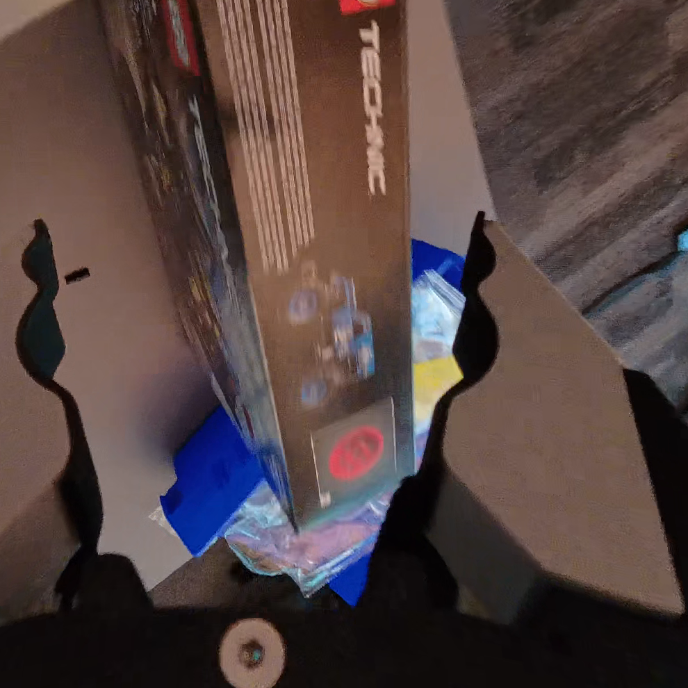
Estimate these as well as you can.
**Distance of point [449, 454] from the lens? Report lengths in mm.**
It's 78 millimetres away.

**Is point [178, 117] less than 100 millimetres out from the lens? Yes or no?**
No.

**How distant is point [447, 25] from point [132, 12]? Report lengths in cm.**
Straight line: 26.9 centimetres.

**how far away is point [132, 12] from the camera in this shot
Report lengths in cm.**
It's roughly 20.6 centimetres from the lens.

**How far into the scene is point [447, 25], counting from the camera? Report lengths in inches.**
It's 15.7 inches away.

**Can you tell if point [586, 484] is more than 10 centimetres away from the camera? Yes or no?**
No.

